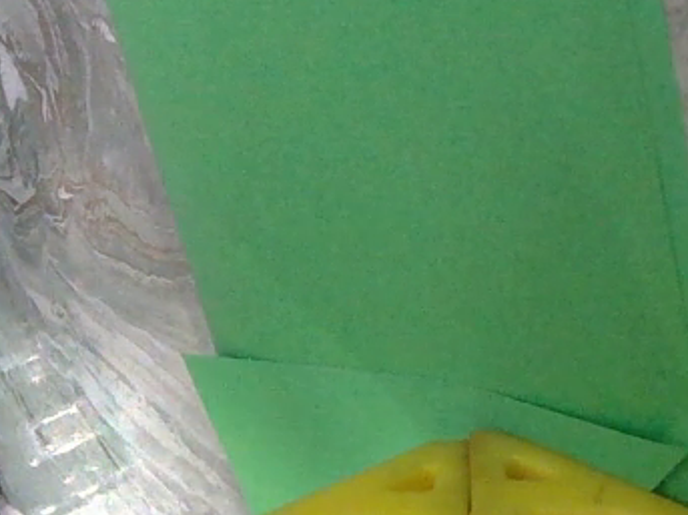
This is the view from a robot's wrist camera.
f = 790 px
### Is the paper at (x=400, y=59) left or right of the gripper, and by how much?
left: 8 mm

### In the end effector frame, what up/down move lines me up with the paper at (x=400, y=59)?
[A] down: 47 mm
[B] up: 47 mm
B

